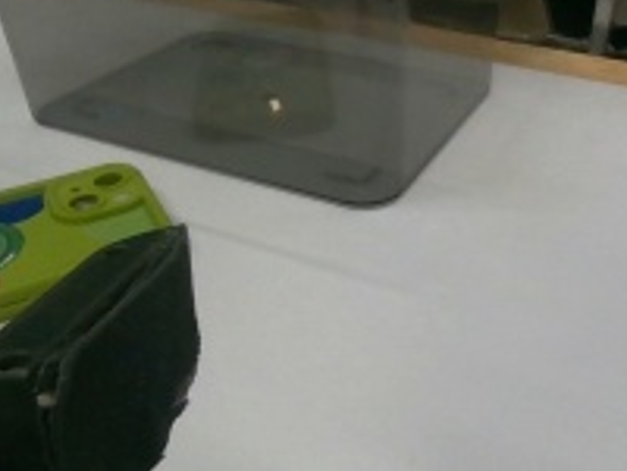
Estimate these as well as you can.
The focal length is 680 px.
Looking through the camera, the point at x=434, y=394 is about 22 cm away.
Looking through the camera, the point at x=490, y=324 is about 24 cm away.
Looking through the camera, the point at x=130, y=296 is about 8 cm away.
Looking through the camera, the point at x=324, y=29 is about 26 cm away.
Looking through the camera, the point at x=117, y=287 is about 8 cm away.
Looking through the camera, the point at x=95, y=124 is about 37 cm away.
